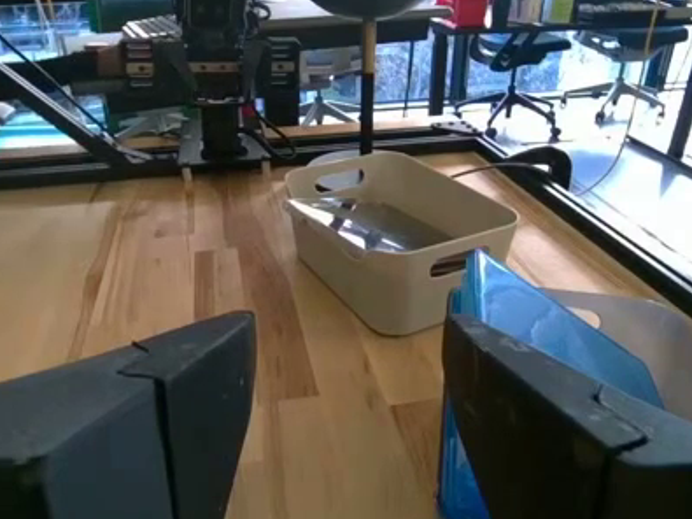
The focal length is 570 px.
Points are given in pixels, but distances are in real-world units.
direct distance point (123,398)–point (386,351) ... 39.6 centimeters
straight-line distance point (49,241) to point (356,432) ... 40.9 centimeters
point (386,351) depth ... 44.5 centimeters
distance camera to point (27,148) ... 78.3 centimeters
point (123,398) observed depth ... 5.6 centimeters
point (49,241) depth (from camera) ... 58.3 centimeters
